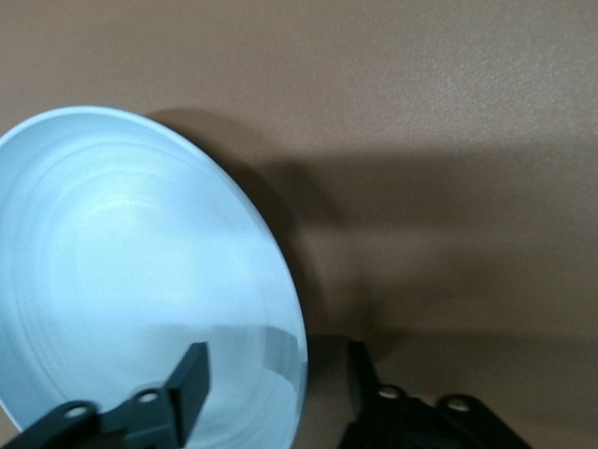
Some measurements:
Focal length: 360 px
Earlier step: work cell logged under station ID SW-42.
What translation, sideways and vertical only, points the jaws at the blue plate at (121, 280)? Answer in cm.
Left 8.7 cm, then up 2.7 cm
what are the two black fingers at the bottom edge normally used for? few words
gripping and holding objects
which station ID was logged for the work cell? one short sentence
The logged station ID was SW-42.
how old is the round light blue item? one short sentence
I can't tell its age from the photo.
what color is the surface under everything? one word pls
Brown
How far ahead of the fingertips is the blue plate at (121, 280), measured along the gripper's pointing direction? Answer in cm.
~3.5 cm
